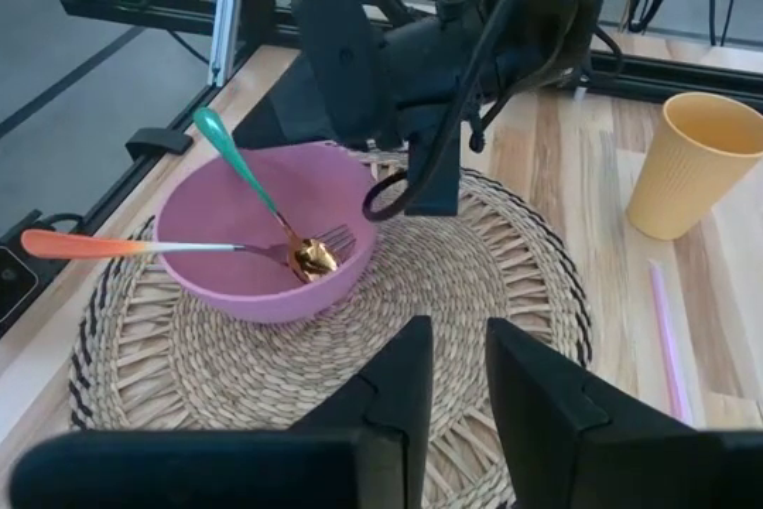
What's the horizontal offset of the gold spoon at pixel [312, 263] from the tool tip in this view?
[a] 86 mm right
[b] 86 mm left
[b] 86 mm left

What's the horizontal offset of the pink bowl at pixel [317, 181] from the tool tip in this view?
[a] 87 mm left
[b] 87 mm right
[a] 87 mm left

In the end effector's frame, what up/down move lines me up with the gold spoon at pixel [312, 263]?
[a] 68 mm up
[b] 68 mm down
[b] 68 mm down

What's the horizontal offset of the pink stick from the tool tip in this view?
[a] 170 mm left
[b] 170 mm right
[b] 170 mm right

